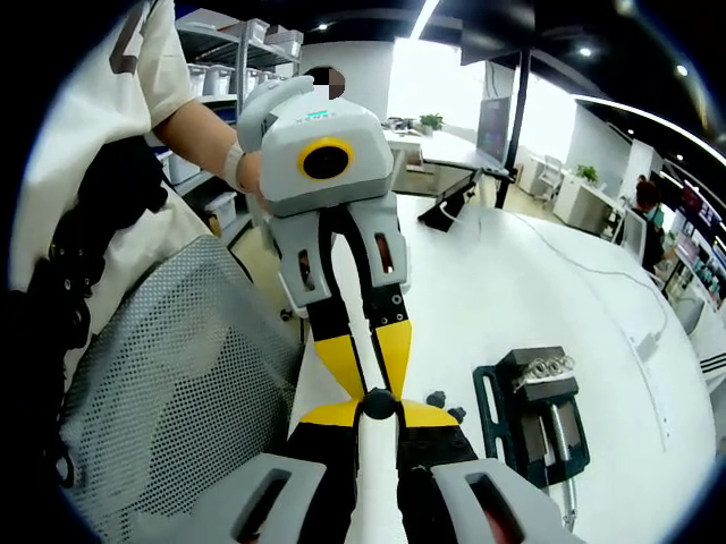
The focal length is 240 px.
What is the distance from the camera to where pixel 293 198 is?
0.396ft

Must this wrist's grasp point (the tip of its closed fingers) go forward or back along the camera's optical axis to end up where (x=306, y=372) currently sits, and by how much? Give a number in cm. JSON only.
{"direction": "forward", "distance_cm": 10.4}

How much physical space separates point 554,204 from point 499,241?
4.160 metres

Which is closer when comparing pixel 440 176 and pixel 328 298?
pixel 328 298

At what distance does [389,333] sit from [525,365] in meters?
0.165

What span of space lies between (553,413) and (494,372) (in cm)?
8.5

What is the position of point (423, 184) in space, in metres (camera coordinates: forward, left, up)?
(3.098, -0.676, 1.432)

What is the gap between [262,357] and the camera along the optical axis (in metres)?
0.216

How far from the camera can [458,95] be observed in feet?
9.560

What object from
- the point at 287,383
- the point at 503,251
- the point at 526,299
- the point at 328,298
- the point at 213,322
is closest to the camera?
the point at 328,298

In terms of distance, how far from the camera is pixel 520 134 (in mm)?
619

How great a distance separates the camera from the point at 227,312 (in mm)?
182

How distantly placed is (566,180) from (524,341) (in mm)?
4074

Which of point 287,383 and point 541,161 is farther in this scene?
point 541,161

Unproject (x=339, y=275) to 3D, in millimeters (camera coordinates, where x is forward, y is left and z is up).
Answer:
(346, 51, 16)

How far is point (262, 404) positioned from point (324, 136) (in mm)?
230

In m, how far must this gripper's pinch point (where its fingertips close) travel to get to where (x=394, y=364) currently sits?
0.020

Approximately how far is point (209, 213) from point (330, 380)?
1.845 m

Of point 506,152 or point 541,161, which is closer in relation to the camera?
point 506,152

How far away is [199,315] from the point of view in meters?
0.155

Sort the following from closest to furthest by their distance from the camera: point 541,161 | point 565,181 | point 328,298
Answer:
point 328,298 → point 565,181 → point 541,161

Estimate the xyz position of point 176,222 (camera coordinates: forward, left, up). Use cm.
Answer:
(14.1, 16.2, 5.2)

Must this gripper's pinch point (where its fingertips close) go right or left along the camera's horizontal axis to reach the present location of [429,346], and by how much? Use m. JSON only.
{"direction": "right", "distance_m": 0.058}

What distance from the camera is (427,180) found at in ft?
10.341

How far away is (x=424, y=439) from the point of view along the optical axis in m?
0.072

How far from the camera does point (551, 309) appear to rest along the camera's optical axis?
31.9 centimetres

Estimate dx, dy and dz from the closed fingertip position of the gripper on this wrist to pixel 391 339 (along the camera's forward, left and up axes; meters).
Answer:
(0.005, -0.005, 0.033)
